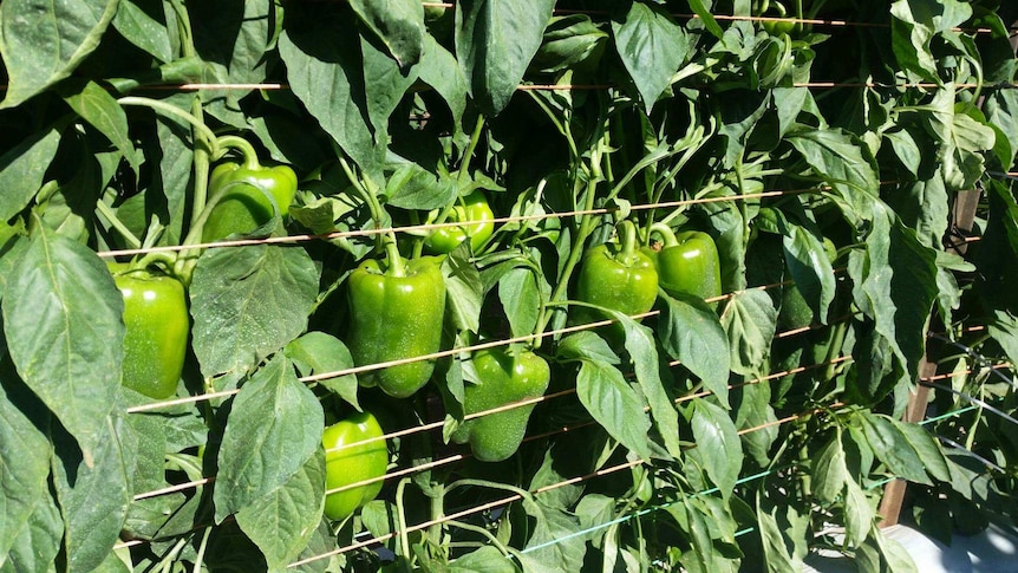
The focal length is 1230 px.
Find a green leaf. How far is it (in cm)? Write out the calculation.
Pixel: (896, 287)
Edge pixels: (878, 202), (913, 379)
Apparent size = sqrt((913 - 878)**2 + (379 - 202)**2) = 180 px
Physical size ~ 16.1 cm
Depth = focal length * physical size / apparent size = 1230 * 16.1 / 180 = 110.0 cm
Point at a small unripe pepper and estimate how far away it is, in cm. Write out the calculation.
Pixel: (396, 320)
Edge pixels: (390, 395), (393, 246)
Apparent size = sqrt((393 - 390)**2 + (395 - 246)**2) = 149 px
Physical size ~ 10.9 cm
Depth = focal length * physical size / apparent size = 1230 * 10.9 / 149 = 90.0 cm
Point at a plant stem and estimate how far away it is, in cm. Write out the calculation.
Pixel: (171, 114)
Edge pixels: (124, 96), (215, 135)
Apparent size = sqrt((215 - 124)**2 + (135 - 96)**2) = 99 px
Physical size ~ 6.5 cm
Depth = focal length * physical size / apparent size = 1230 * 6.5 / 99 = 80.8 cm
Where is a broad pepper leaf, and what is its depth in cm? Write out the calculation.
Pixel: (266, 437)
Edge pixels: (221, 522), (295, 375)
Apparent size = sqrt((295 - 221)**2 + (522 - 375)**2) = 165 px
Physical size ~ 11.3 cm
Depth = focal length * physical size / apparent size = 1230 * 11.3 / 165 = 84.2 cm
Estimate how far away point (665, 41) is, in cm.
94.5
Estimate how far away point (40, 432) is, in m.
0.755
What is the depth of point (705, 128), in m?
1.057
